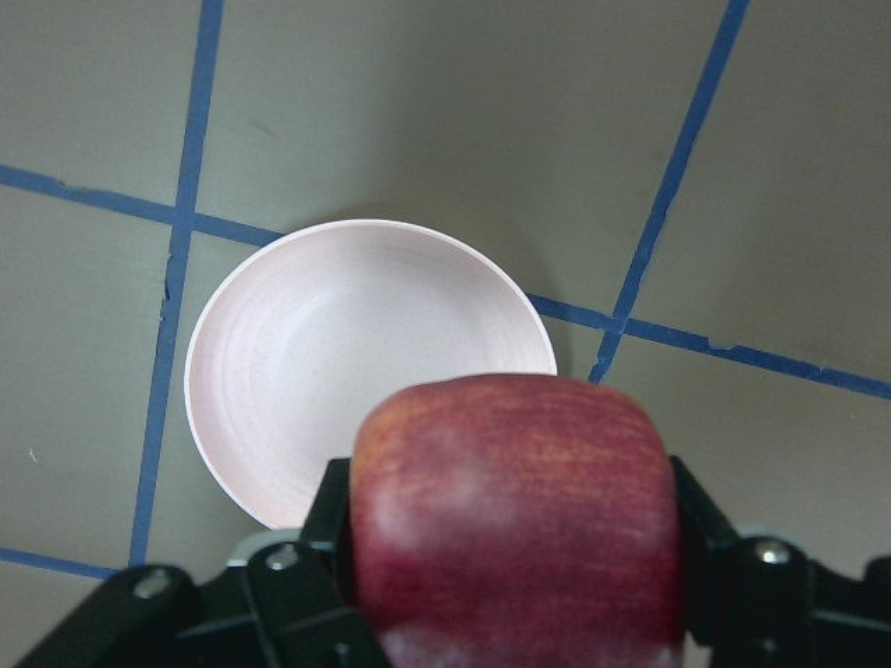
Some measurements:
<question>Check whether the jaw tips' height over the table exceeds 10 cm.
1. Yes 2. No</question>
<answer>1</answer>
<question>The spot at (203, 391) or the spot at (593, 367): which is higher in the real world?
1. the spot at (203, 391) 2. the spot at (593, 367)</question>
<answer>1</answer>
